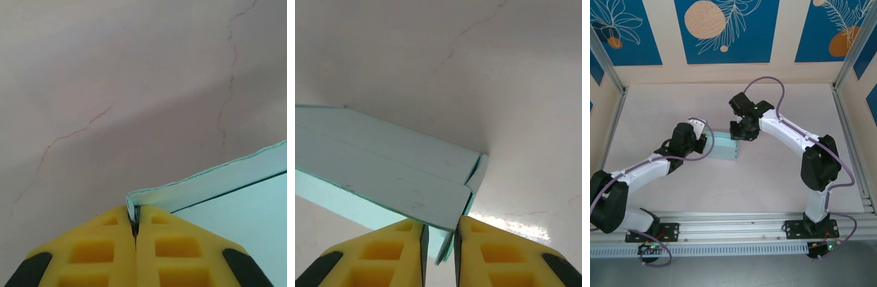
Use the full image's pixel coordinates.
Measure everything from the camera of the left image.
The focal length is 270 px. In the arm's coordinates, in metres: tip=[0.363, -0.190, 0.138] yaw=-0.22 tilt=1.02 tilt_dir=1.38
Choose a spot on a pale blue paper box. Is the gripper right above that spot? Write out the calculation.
Pale blue paper box: pixel (272, 211)
Spot straight below the gripper: (148, 259)
Error right in the image ≈ 0.077 m
Error up in the image ≈ 0.019 m
Image right, in the arm's axes = (cos(yaw), sin(yaw)) = (cos(-0.22), sin(-0.22)) = (0.976, -0.218)
Image up, in the arm's axes = (-sin(yaw), cos(yaw)) = (0.218, 0.976)
Move = error right * image right + error up * image up = 0.077 * (0.976, -0.218) + 0.019 * (0.218, 0.976) = (0.079, 0.002) m
Goal = tip + move = (0.363, -0.190) + (0.079, 0.002) = (0.442, -0.188) m
Distance to move = sqrt(0.079^2 + 0.002^2) = 0.079 m
Lined up (within 0.02 m)? 0.079 >= 0.02, so no
